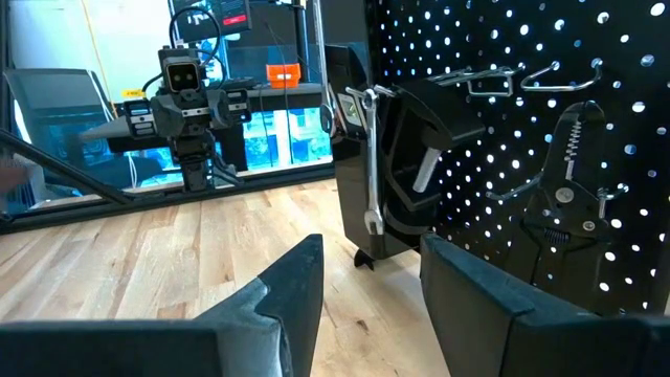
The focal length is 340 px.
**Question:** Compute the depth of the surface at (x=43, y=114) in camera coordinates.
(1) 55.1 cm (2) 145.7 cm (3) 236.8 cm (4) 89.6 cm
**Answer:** 3

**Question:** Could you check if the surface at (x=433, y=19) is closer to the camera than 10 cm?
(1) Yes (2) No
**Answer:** 2

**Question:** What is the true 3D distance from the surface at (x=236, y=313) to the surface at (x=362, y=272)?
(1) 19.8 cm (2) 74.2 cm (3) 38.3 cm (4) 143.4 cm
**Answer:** 3

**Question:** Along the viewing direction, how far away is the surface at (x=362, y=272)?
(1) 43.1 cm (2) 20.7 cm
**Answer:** 1

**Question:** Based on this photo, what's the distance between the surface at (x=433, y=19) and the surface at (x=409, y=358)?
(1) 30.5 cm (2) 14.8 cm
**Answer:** 1

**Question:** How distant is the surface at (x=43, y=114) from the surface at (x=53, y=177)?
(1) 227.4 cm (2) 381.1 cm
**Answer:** 1

